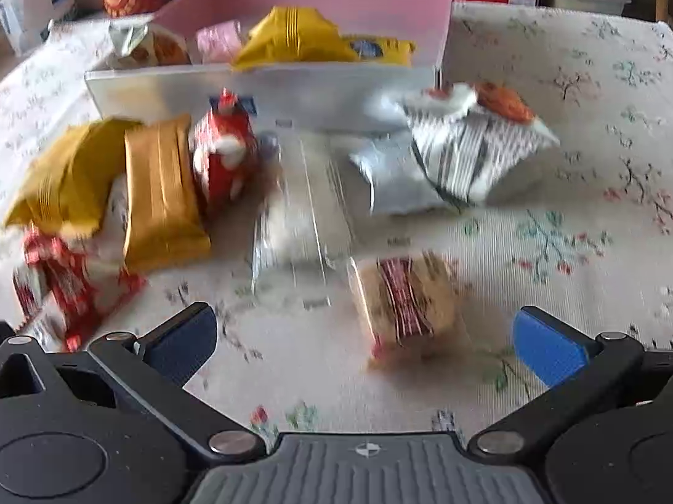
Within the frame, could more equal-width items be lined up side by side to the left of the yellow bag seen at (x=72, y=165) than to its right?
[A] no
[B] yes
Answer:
A
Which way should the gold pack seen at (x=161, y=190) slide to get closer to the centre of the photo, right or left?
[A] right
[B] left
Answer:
A
